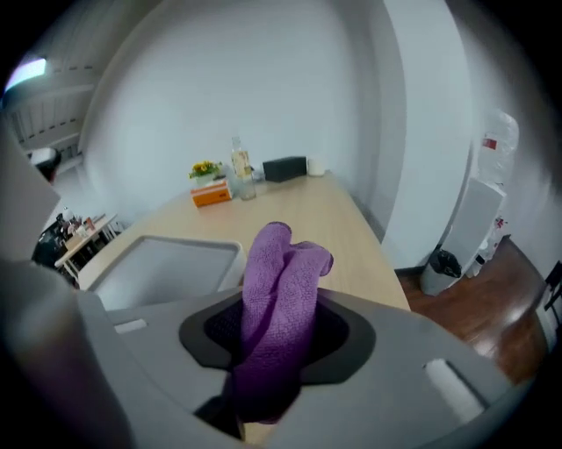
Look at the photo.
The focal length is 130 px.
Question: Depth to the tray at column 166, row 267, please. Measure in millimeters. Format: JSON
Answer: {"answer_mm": 207}

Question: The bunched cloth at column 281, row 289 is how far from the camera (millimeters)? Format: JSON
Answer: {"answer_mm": 77}

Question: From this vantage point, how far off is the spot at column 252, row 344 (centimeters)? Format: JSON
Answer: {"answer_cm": 6.9}

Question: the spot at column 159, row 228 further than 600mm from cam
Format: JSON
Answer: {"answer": false}

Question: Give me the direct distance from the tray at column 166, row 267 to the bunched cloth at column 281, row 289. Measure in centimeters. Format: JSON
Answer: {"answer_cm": 26.5}

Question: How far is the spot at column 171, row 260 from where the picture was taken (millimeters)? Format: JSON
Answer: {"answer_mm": 223}

